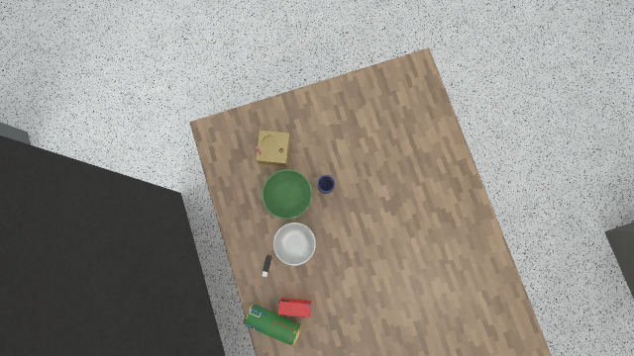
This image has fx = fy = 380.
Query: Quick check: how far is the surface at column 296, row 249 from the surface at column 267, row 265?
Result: around 8.2 cm
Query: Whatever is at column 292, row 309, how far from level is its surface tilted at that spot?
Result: around 0°
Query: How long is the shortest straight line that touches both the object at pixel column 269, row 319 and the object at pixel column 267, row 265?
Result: around 6.8 cm
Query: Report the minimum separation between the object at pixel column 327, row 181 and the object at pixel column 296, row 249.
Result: around 9.5 cm
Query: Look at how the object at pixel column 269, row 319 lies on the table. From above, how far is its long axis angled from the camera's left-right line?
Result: around 22°
